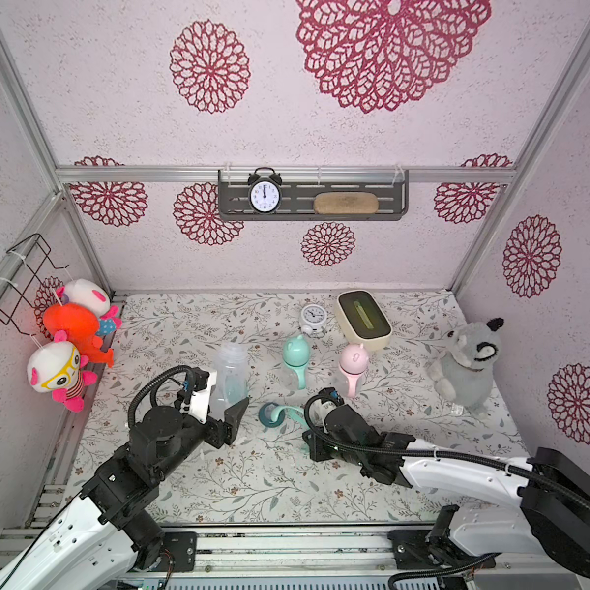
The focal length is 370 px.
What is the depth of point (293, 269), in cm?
122.1
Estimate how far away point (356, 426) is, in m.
0.643
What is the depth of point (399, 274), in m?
1.242
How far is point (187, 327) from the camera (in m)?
1.149
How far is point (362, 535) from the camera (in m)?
0.789
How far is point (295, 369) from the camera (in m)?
0.903
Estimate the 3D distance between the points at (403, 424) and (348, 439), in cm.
35.2
